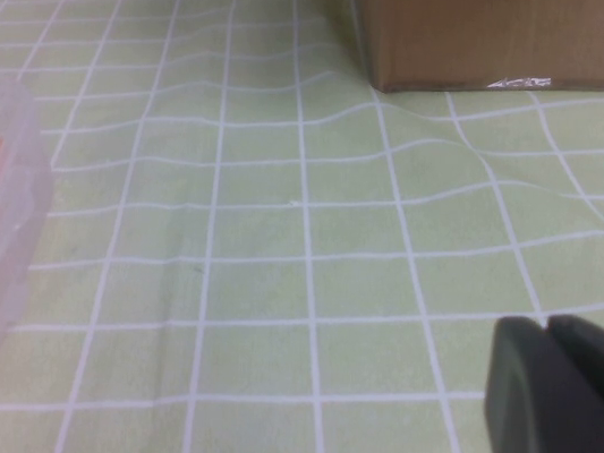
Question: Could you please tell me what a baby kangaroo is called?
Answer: A baby kangaroo is called a joey.

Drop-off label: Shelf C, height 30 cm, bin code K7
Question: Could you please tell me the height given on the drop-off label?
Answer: The height given on the label is 30 cm.

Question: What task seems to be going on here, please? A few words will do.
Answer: Unclear; no task is evident

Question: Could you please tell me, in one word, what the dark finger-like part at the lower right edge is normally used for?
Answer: Grasping

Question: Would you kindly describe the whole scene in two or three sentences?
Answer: A pale green surface with a grid of white lines fills most of the view, and some of the lines look wavy. A brown, box-like object sits at the top right, and a pale pinkish object is partly visible at the left edge. A dark, blurry shape shows at the lower right.

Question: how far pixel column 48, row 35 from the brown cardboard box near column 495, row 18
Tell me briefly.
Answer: They're about 32.7 centimetres apart.

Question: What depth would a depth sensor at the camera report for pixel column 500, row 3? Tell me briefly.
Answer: I'd say 38.4 centimetres.

